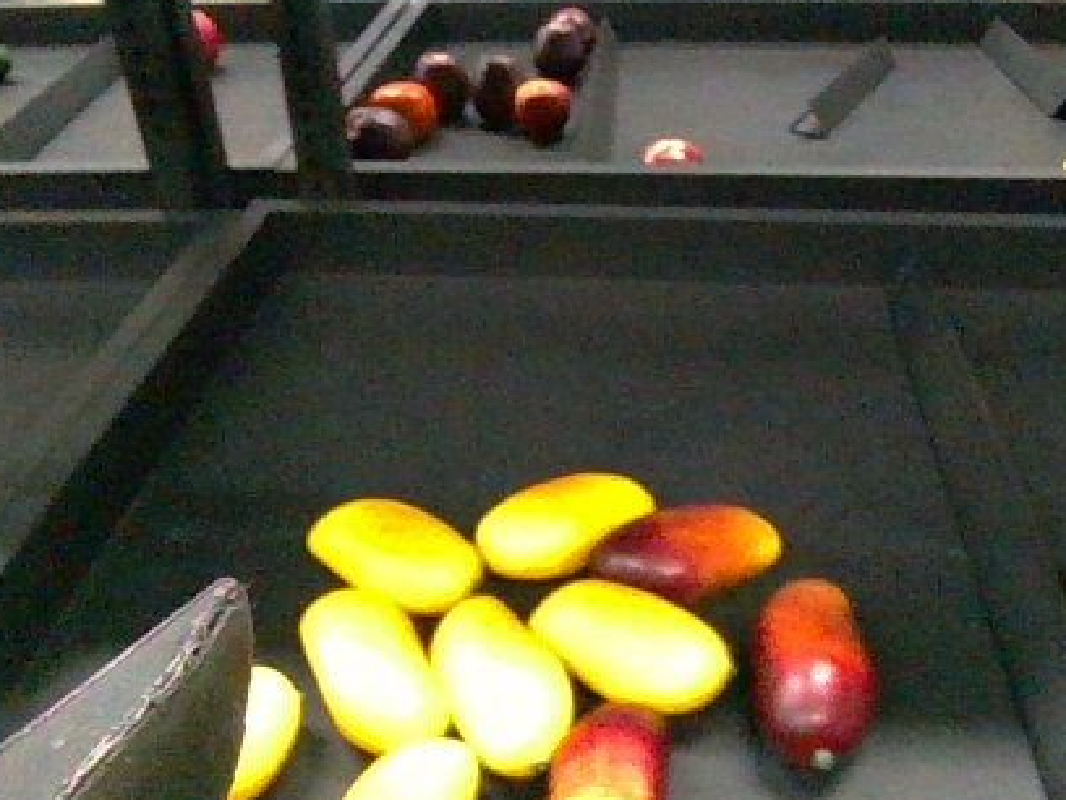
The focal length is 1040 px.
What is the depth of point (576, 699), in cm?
57.9
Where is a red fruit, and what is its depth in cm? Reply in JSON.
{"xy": [813, 667], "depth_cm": 54.8}
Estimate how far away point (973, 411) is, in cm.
76.9
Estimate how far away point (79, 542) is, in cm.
67.4
